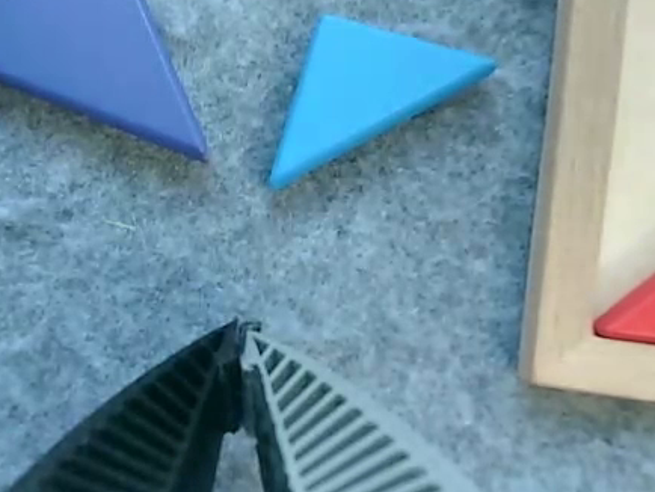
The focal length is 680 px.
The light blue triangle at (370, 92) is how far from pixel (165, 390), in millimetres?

64

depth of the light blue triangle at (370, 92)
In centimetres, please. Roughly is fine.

13

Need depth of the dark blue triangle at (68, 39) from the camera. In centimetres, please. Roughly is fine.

13

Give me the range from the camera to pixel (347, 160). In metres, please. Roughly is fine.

0.13

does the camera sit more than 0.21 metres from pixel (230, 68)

No.

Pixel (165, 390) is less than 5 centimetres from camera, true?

No.

